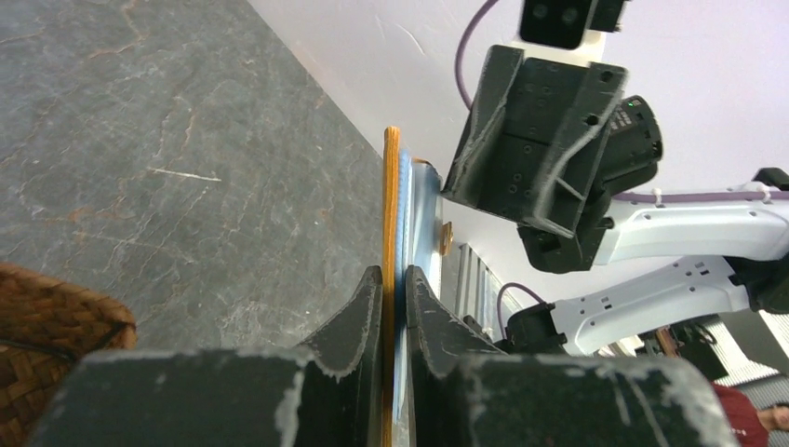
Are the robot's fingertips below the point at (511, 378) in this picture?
no
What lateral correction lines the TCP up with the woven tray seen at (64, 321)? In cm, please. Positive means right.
-17.1
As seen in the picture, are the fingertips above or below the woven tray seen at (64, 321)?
above
